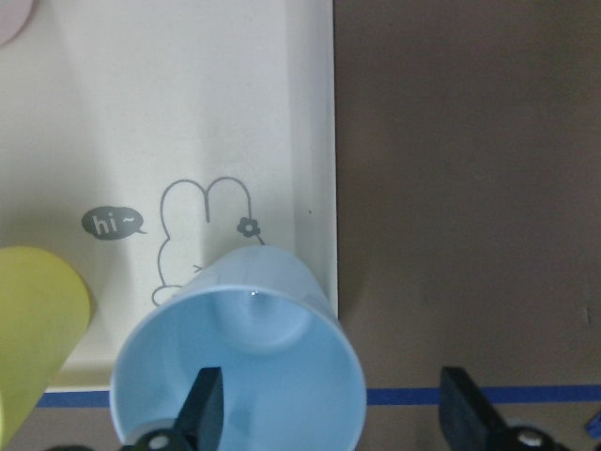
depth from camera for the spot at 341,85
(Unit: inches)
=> 7.5 in
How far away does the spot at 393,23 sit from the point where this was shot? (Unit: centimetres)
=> 18.5 cm
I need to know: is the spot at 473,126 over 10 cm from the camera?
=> yes
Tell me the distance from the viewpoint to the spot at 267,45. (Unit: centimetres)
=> 18.4 cm
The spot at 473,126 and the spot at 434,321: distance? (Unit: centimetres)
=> 9.6 cm
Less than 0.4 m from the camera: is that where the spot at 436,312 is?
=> yes
